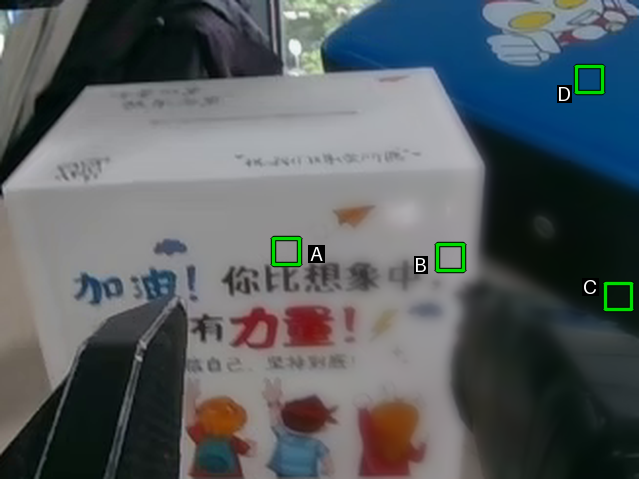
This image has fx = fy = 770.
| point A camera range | 27.3 cm |
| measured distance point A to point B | 5.6 cm |
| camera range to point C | 37.3 cm |
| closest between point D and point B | point B |
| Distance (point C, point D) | 10.6 cm |
